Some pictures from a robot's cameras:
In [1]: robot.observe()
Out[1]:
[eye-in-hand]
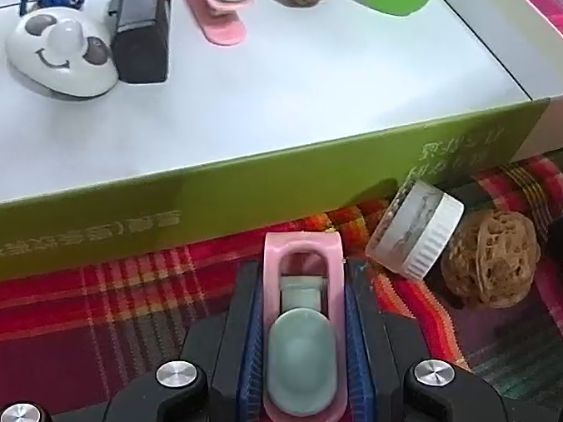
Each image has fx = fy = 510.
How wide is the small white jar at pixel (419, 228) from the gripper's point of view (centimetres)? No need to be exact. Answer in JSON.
{"answer_cm": 2}
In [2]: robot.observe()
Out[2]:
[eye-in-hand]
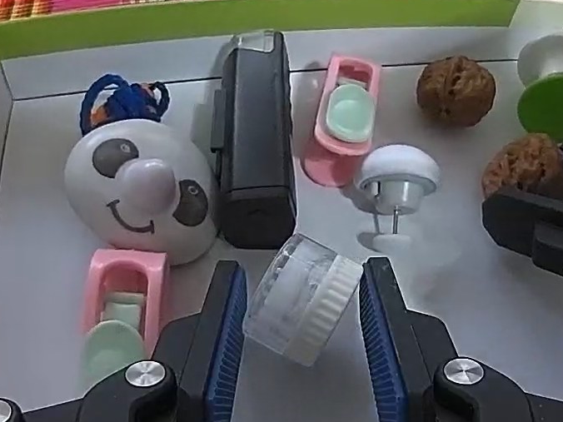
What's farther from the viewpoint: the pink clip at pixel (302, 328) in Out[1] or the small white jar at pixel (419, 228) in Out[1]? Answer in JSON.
{"answer": "small white jar"}
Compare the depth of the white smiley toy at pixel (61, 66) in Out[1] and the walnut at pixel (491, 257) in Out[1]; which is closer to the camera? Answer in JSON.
{"answer": "walnut"}
